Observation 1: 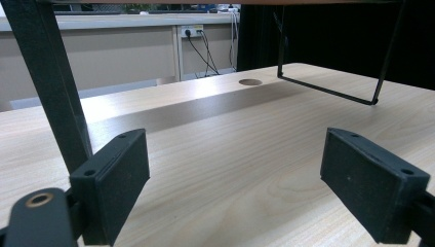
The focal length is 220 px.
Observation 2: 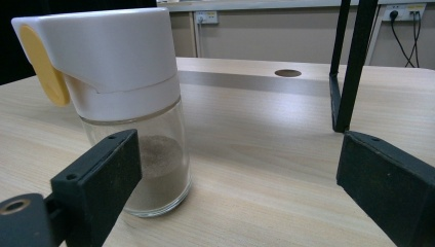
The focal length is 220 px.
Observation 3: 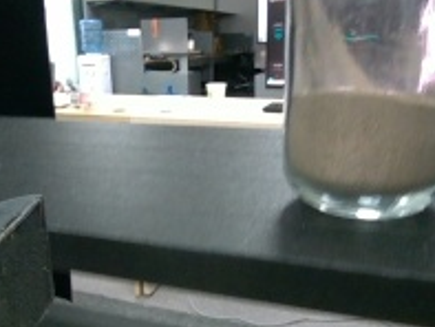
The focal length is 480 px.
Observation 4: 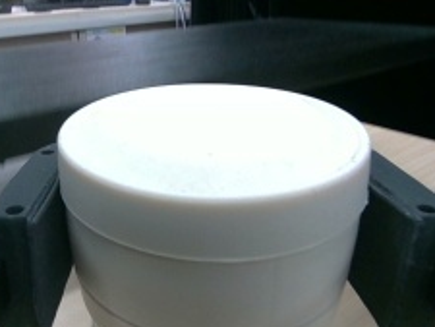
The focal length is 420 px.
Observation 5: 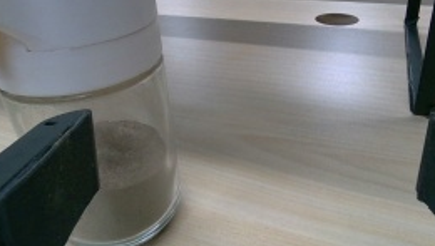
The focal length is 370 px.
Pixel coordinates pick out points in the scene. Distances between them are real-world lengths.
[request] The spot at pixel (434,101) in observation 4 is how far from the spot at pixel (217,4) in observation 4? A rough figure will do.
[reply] roughly 716mm
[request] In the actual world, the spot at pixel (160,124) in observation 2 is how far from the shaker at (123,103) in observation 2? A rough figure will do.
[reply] roughly 28mm
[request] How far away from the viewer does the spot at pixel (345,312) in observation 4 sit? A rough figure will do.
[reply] roughly 298mm
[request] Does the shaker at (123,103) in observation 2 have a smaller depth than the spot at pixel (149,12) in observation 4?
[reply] yes
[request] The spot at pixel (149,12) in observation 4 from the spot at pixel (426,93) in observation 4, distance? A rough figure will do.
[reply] roughly 940mm
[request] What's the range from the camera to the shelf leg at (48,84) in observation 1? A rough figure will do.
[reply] roughly 131mm
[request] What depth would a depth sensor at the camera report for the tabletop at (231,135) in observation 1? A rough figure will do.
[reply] roughly 312mm
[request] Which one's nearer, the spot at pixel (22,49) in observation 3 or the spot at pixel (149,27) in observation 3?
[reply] the spot at pixel (22,49) in observation 3
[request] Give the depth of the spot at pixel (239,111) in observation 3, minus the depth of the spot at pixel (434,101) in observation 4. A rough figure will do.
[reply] 583mm
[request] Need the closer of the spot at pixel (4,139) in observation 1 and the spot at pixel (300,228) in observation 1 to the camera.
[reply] the spot at pixel (300,228) in observation 1
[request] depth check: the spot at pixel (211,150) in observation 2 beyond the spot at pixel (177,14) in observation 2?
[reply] no
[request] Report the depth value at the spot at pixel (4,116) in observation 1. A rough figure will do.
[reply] roughly 369mm
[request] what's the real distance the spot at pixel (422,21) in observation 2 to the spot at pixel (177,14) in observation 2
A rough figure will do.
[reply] roughly 1387mm
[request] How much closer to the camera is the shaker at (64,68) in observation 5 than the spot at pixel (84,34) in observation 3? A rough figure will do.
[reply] 4317mm
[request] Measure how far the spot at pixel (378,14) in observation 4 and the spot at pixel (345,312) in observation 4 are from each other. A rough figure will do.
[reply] roughly 995mm
